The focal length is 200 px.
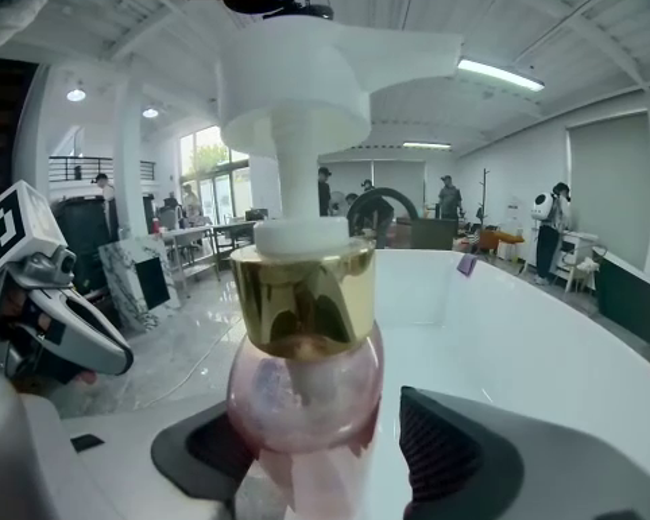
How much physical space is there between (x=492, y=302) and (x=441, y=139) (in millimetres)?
5583

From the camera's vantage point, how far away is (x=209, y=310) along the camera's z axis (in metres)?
1.837

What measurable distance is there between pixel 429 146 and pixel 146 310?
597.6cm

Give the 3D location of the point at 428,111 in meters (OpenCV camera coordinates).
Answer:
(1.980, -2.974, 3.327)

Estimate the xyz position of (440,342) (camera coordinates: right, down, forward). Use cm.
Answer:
(63.5, 44.5, 96.6)

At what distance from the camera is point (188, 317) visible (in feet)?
5.526

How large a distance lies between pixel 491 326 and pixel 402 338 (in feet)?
1.534

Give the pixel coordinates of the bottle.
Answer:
(301, 395)

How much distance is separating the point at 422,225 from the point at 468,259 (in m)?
1.103

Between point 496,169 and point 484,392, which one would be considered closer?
point 484,392

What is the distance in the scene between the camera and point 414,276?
1172mm

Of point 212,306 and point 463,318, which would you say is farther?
point 212,306

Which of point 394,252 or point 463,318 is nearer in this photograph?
point 463,318

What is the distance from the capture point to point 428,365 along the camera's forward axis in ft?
2.681

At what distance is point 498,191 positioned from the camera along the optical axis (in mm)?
3799

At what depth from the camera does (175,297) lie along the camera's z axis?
68.15 inches

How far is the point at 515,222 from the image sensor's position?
10.677 feet

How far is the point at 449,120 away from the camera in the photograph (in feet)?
11.647
